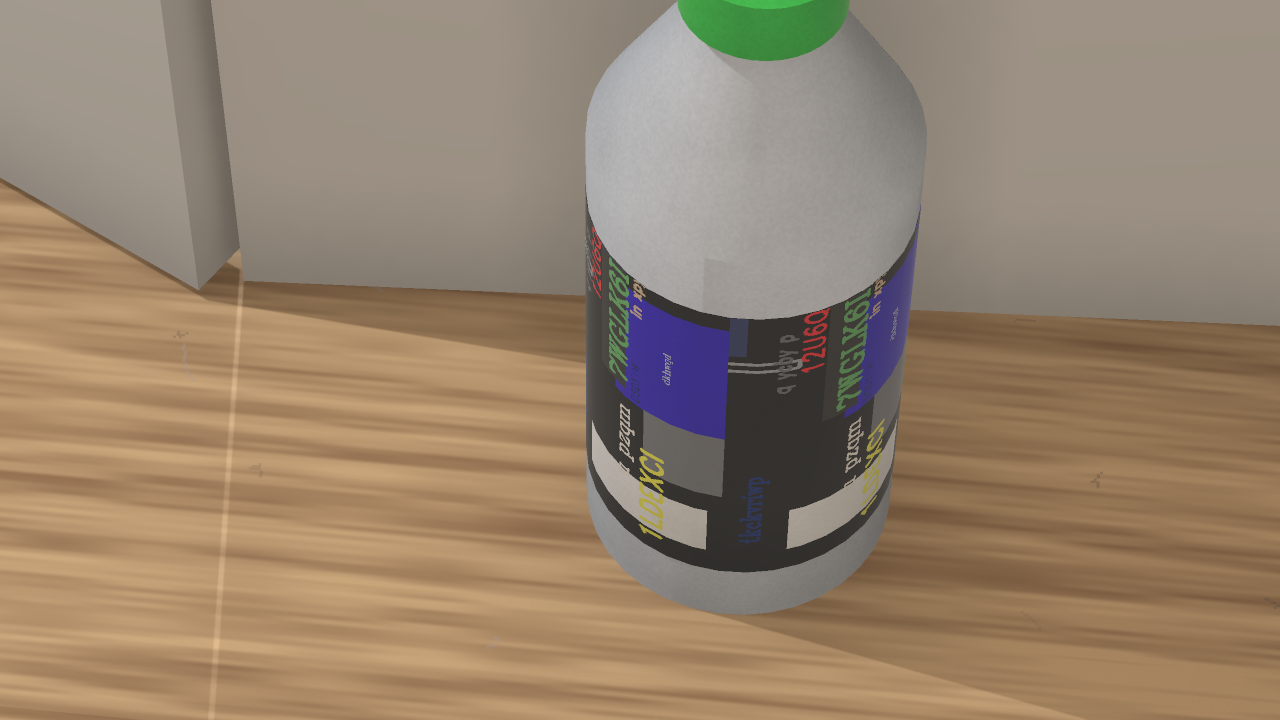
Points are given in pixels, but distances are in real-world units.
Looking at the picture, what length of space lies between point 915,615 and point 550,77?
129 millimetres

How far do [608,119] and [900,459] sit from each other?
0.13 metres

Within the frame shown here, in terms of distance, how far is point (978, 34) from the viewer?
2.411 feet

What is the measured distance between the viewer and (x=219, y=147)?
779 millimetres

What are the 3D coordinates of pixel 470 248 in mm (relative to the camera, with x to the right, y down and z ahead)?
(-35, -23, 794)

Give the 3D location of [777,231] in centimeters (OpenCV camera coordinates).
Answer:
(2.4, -2.2, 66.6)

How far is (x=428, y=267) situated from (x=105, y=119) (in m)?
0.07

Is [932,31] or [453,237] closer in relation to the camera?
[932,31]

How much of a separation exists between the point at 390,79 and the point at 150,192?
0.06 metres

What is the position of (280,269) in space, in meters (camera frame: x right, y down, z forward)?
(-0.076, -0.019, 0.803)

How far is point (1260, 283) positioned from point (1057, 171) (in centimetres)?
5.6

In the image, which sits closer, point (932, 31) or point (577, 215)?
point (932, 31)

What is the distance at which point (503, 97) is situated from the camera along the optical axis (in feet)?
2.48

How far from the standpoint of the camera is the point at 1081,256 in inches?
30.97

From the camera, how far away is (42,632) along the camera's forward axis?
0.75m

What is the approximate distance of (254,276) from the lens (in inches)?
31.70

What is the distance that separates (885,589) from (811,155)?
0.13 meters

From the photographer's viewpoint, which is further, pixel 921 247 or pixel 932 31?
pixel 921 247

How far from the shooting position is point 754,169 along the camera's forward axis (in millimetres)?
661

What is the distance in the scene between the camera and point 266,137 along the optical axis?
30.28 inches

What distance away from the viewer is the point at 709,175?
0.66 meters
